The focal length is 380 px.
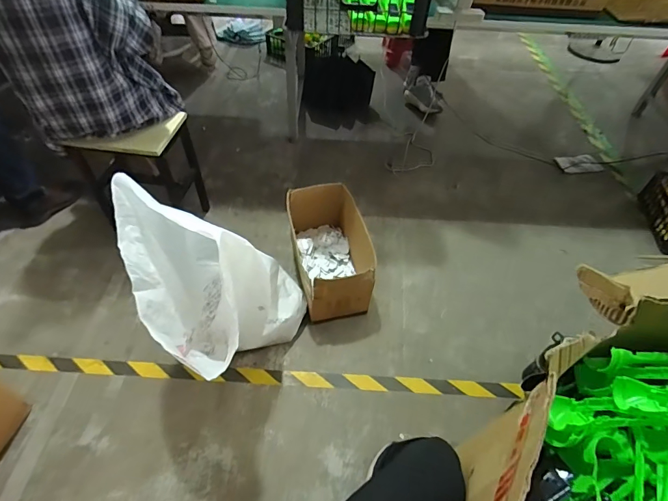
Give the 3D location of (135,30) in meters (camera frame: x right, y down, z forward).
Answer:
(-0.526, -0.582, 1.009)

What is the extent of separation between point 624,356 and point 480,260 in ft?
3.501

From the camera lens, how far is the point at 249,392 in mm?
1155

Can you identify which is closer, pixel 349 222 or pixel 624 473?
pixel 624 473

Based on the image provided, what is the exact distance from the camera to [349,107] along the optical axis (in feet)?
7.345

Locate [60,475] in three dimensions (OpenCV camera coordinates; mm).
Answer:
(-713, 586, 990)

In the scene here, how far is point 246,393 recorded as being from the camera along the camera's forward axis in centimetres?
115.1

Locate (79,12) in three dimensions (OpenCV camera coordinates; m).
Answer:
(-0.606, -0.565, 0.904)

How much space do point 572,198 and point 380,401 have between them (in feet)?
4.206

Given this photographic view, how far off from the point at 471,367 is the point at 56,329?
1406mm

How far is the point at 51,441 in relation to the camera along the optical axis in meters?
1.033

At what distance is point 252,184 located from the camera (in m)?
1.785

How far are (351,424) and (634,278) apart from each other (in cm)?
84.3

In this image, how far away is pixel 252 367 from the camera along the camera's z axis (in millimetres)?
1203

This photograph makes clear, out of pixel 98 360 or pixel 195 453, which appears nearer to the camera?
pixel 195 453

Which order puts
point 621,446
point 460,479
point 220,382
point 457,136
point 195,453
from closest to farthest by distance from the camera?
1. point 621,446
2. point 460,479
3. point 195,453
4. point 220,382
5. point 457,136

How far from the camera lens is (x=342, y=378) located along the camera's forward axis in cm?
120.3

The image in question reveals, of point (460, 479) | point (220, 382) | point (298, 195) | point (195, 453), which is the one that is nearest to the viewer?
point (460, 479)

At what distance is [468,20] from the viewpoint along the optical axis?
1.161m

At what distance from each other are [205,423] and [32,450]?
0.448 m

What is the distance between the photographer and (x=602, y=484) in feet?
1.639

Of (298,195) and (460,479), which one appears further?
(298,195)

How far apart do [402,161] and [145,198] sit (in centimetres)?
130.3
